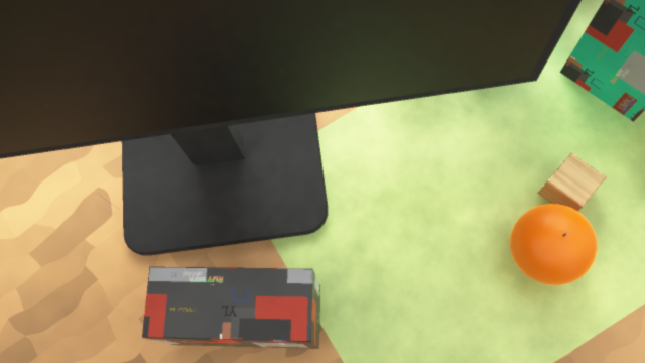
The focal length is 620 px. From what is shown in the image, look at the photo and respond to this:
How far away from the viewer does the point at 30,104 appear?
1.563 feet

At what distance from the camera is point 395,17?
429mm

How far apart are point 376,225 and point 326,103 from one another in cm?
16.4

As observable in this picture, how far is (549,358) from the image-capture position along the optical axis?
59.6 centimetres

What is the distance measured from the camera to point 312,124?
0.677 metres

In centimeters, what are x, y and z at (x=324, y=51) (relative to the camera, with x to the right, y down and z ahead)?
(0.1, -9.6, 46.0)

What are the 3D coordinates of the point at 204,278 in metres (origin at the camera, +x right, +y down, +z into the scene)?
(-0.104, 0.085, 0.541)

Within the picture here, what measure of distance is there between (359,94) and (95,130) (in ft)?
0.762

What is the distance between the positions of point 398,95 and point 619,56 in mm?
228

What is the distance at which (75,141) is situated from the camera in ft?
1.806

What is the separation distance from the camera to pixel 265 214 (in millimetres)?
648

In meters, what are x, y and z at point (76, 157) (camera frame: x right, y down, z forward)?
(-0.280, -0.027, 0.695)

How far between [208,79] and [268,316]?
205 mm

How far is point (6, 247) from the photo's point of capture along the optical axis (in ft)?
2.186

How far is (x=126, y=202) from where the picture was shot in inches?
26.09

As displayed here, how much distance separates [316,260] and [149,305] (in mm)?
180

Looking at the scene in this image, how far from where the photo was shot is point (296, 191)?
65.4 centimetres
